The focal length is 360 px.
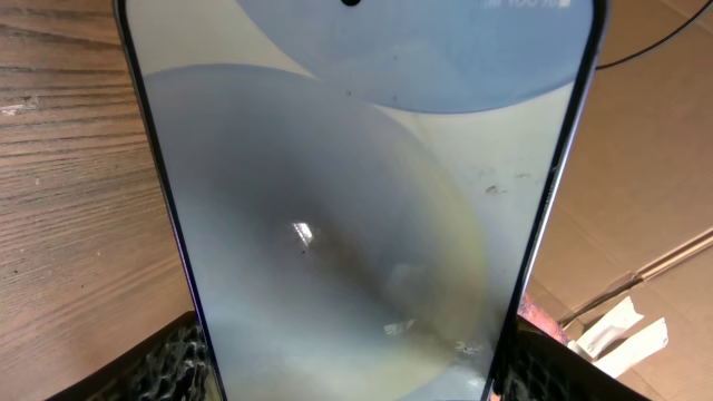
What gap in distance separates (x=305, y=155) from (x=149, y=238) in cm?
19.8

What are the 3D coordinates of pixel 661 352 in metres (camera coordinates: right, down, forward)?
(0.657, 0.327, 0.775)

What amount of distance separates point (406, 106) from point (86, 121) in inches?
5.38

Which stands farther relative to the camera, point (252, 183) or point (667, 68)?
point (667, 68)

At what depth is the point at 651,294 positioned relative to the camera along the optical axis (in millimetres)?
754

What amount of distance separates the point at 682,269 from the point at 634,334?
18.6 centimetres

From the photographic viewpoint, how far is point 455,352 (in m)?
0.086

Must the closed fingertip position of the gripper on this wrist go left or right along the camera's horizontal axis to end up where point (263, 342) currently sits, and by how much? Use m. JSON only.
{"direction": "left", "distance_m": 0.022}

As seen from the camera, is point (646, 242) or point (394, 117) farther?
point (646, 242)

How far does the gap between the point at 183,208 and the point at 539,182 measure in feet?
0.224

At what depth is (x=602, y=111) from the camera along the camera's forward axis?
0.714 meters

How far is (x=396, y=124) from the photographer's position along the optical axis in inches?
2.44

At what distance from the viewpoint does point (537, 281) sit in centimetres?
88.6

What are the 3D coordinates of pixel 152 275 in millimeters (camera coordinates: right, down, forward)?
(-145, 52, 253)

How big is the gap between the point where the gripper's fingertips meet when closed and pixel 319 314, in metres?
0.016

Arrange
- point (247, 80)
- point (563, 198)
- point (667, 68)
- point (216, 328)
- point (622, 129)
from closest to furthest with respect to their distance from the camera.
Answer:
point (247, 80) → point (216, 328) → point (667, 68) → point (622, 129) → point (563, 198)

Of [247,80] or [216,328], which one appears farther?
[216,328]

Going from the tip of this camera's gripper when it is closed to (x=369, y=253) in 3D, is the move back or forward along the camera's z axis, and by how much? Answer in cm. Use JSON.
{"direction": "back", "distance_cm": 2.1}

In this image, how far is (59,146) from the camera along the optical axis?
13.7 cm

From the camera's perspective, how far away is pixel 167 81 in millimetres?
61

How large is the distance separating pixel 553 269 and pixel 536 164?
919 millimetres

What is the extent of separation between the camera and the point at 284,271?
78mm

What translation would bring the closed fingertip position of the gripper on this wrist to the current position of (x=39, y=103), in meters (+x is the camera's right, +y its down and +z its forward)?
(-0.107, -0.067, 0.026)

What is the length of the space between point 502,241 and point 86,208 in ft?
0.604

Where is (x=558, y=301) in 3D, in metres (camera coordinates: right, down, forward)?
(0.488, 0.243, 0.872)

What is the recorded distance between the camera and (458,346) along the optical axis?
8.5 centimetres

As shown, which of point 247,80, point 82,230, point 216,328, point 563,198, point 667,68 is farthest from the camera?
point 563,198
